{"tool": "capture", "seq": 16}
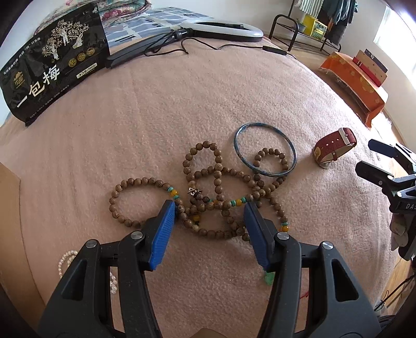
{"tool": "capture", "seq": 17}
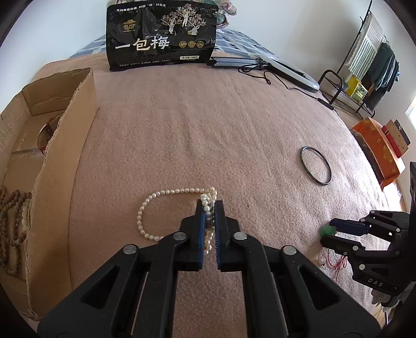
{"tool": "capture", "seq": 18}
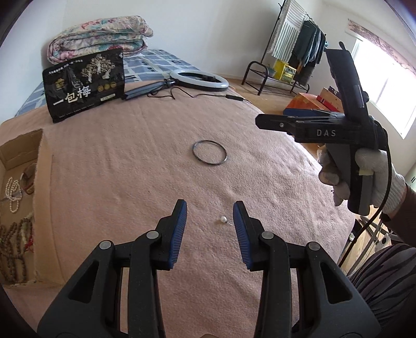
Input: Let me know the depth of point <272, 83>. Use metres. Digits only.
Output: 2.30
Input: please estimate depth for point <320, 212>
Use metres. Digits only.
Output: 0.28
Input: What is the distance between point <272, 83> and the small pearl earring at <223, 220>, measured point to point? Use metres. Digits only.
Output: 2.73
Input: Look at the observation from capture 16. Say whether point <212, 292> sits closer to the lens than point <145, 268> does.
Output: No.
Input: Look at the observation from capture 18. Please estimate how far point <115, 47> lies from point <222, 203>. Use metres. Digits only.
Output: 1.14
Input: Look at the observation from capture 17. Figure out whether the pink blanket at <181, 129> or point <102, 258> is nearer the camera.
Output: point <102, 258>
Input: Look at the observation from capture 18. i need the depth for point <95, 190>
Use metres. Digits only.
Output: 0.20
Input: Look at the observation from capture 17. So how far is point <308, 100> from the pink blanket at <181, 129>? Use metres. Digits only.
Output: 0.38
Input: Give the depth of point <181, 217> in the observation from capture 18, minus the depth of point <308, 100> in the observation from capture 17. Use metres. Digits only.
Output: -0.26
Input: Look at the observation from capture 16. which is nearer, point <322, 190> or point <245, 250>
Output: point <245, 250>
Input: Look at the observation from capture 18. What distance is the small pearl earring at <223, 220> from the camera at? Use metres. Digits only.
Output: 0.22
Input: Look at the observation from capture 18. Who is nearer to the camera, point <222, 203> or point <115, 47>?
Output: point <222, 203>
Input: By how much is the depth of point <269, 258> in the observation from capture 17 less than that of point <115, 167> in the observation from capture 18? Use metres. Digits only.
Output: 0.17
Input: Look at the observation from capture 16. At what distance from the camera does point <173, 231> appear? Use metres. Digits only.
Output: 0.11
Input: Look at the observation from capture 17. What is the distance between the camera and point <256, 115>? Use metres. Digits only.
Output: 0.24
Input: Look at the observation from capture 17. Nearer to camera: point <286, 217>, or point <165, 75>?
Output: point <286, 217>
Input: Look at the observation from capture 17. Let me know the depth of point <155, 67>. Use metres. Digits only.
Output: 0.27
